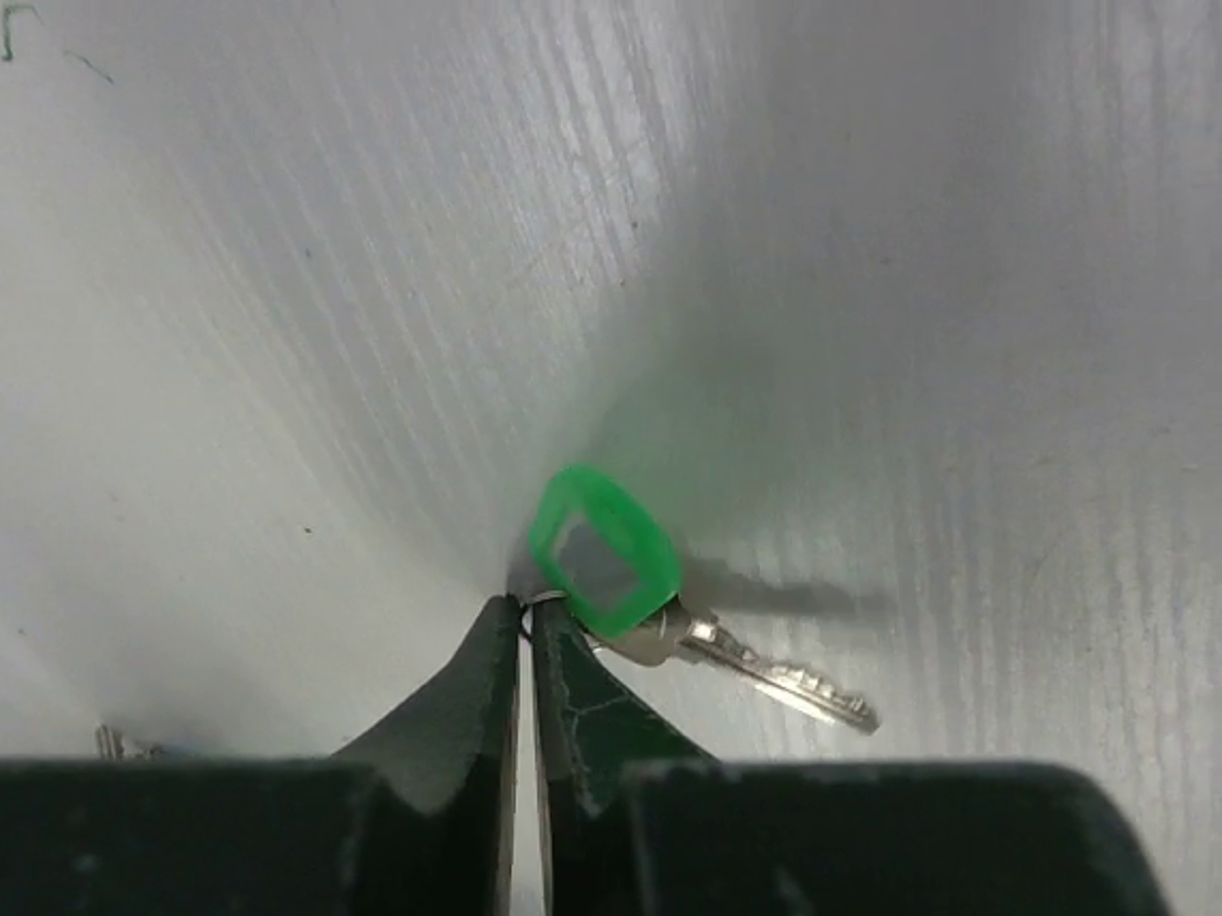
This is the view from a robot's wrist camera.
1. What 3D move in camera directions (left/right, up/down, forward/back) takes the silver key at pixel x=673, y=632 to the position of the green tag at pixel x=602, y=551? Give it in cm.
Left by 1.2 centimeters, up by 1.4 centimeters, back by 0.7 centimeters
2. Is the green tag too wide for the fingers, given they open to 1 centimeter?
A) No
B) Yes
B) Yes
